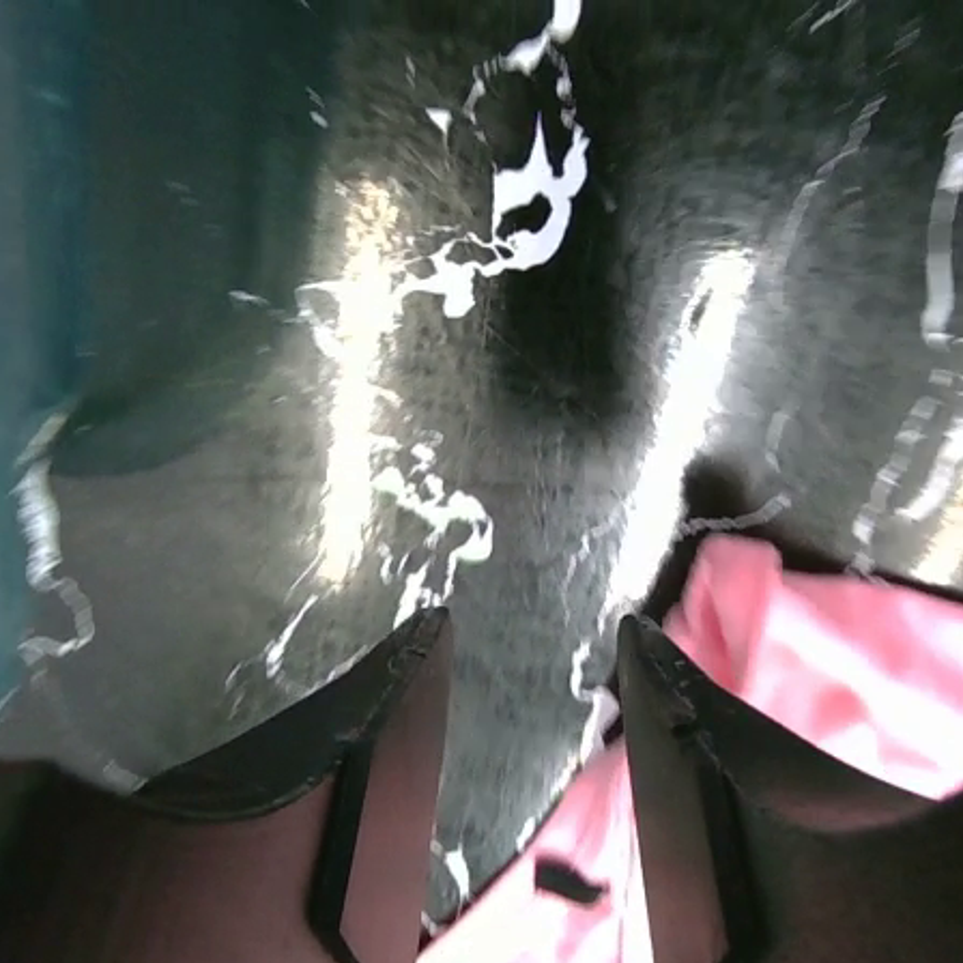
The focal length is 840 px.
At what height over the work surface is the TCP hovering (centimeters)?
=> 4.7
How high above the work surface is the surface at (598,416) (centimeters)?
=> 0.0
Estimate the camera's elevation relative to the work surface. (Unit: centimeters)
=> 16.9
